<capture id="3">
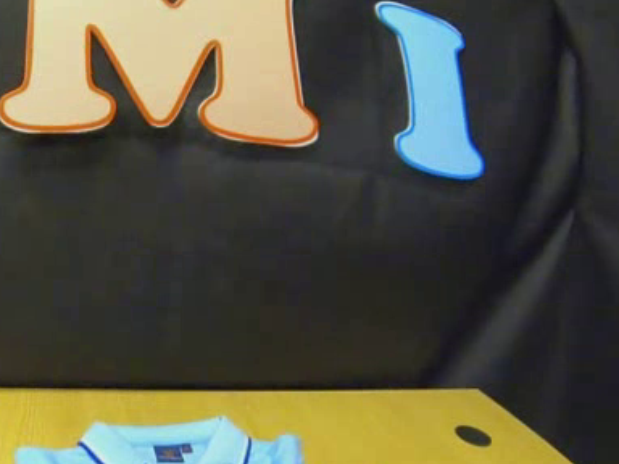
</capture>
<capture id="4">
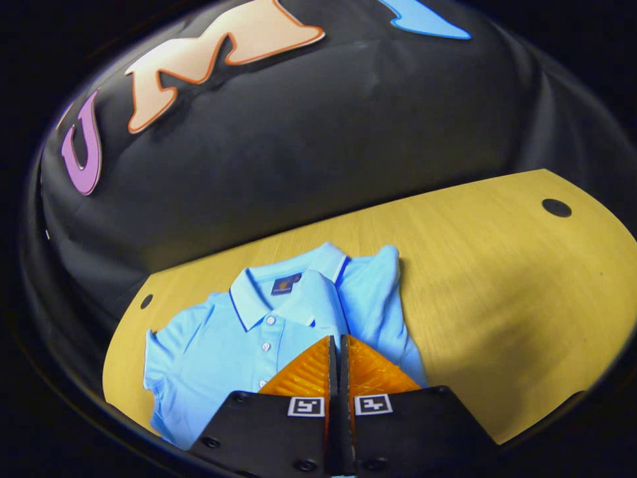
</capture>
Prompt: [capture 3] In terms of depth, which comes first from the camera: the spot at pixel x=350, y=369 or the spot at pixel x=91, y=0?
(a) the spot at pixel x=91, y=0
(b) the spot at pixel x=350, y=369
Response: a

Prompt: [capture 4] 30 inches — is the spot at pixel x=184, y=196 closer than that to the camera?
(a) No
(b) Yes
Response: b

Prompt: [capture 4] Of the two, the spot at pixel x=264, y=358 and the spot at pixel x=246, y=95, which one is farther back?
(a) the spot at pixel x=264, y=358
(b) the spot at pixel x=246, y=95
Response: b

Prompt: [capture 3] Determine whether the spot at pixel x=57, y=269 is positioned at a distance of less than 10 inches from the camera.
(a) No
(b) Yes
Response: a

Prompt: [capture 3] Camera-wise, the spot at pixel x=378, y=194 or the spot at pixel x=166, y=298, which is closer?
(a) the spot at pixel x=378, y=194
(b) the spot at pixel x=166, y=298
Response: b

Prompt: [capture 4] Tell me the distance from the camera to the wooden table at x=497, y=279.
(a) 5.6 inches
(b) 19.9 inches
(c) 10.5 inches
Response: a

